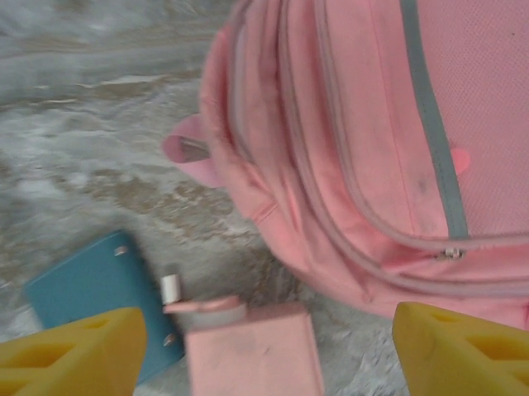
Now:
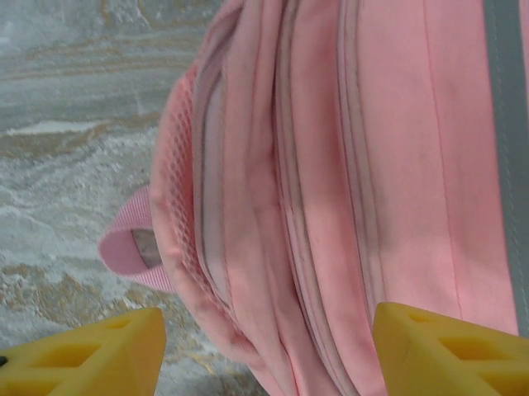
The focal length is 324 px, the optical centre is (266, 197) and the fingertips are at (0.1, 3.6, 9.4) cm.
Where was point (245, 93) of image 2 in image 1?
[259, 29]
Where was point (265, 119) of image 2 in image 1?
[272, 50]
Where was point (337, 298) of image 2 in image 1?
[320, 161]
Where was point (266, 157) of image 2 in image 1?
[272, 76]
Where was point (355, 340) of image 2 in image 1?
[334, 189]
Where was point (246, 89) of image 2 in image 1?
[260, 27]
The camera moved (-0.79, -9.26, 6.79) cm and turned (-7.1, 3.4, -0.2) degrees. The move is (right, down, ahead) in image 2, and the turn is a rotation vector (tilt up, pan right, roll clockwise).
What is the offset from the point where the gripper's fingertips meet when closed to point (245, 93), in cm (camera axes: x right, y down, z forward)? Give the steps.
Match in image 1: (259, 29)
Lens distortion: small
Corrected for the turn = (259, 29) rotated by (7.1, -3.4, 0.2) degrees = (239, -26)
Parallax in y = -26 - 93 = -119 px
Pixels from centre = -26 - 197 = -223 px
Depth = (focal length * move down - pixels from centre * move ahead) / parallax = (324 * (-9.26) - (-223) * 6.79) / (-119) = (-3000.24 - (-1514.17)) / (-119) = -1486.07 / (-119) = 12.5 cm
Right of the camera = (x - centre x) * depth / focal length = (245 - 266) * 12.5 / 324 = -0.8 cm
Down from the camera = (y - centre y) * depth / focal length = (93 - 197) * 12.5 / 324 = -4.0 cm
From the fingertips = (right, down, depth) - fingertips = (-0.8, -4.0, 12.5) - (0.1, 3.6, 9.4) = (-0.9, -7.6, 3.1) cm
Would closing now pinch that exact spot? no
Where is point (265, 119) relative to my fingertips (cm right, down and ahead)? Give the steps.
Match in image 1: (272, 50)
Lens distortion: small
Corrected for the turn = (272, 50) rotated by (7.1, -3.4, 0.2) degrees = (253, -2)
Parallax in y = -2 - 119 = -121 px
Pixels from centre = -2 - 197 = -199 px
Depth = (focal length * move down - pixels from centre * move ahead) / parallax = (324 * (-9.26) - (-199) * 6.79) / (-121) = (-3000.24 - (-1351.21)) / (-121) = -1649.03 / (-121) = 13.6 cm
Right of the camera = (x - centre x) * depth / focal length = (265 - 266) * 13.6 / 324 = 0.0 cm
Down from the camera = (y - centre y) * depth / focal length = (119 - 197) * 13.6 / 324 = -3.3 cm
From the fingertips = (right, down, depth) - fingertips = (0.0, -3.3, 13.6) - (0.1, 3.6, 9.4) = (-0.1, -6.9, 4.2) cm
Would closing now pinch that exact spot? no
